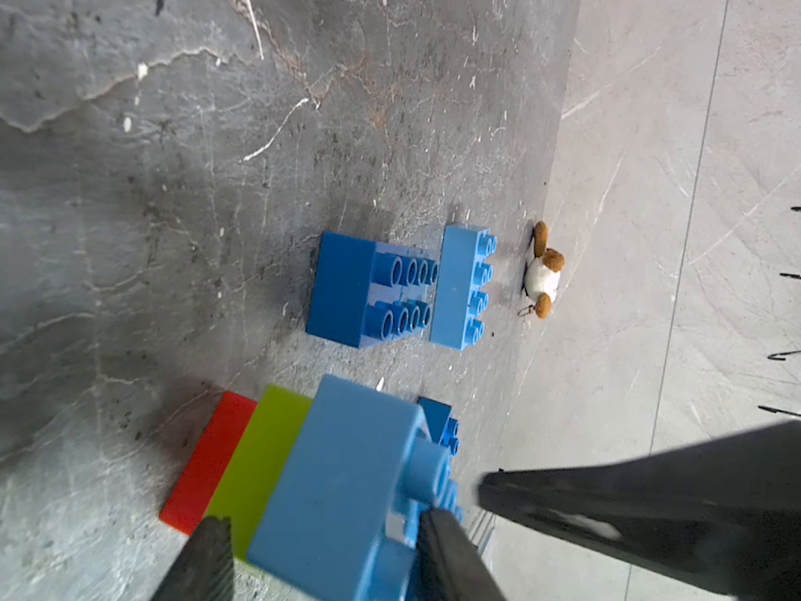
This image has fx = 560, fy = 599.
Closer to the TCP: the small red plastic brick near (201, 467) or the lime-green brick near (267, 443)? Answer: The lime-green brick
